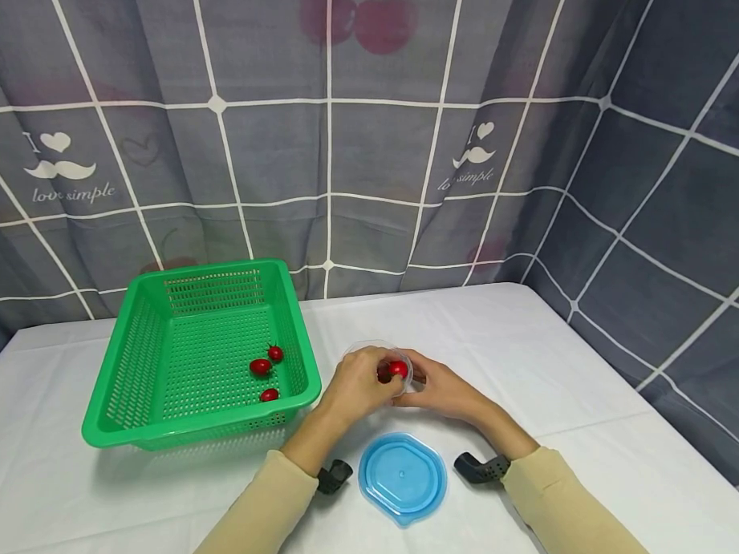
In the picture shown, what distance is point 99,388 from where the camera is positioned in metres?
0.422

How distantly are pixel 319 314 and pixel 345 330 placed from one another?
6.4cm

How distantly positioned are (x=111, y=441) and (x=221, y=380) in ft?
0.652

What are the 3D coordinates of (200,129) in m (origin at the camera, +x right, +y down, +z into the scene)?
(-0.233, -0.226, 0.488)

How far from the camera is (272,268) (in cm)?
67.0

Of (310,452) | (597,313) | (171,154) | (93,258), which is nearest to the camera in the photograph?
(310,452)

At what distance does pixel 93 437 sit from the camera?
365 millimetres

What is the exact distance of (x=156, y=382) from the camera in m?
0.536

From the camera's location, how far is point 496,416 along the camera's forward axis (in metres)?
0.482

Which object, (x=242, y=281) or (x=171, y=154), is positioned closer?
(x=171, y=154)

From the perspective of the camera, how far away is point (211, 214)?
0.584 meters

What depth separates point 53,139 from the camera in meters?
0.440

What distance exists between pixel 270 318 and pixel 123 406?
284 mm

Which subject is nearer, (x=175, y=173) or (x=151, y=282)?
(x=175, y=173)

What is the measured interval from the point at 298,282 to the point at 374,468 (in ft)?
1.299

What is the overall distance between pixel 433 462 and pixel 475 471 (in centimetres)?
5.2

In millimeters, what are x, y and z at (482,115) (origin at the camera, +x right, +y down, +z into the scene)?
(166, -267, 565)

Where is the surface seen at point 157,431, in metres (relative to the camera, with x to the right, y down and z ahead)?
(-0.228, 0.185, 0.380)

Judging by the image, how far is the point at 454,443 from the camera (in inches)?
19.90

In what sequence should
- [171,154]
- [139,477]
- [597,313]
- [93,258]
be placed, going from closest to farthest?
[139,477] → [171,154] → [93,258] → [597,313]

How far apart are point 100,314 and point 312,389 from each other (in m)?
0.499

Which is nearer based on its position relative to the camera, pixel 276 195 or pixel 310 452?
pixel 310 452

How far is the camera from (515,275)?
2.791ft
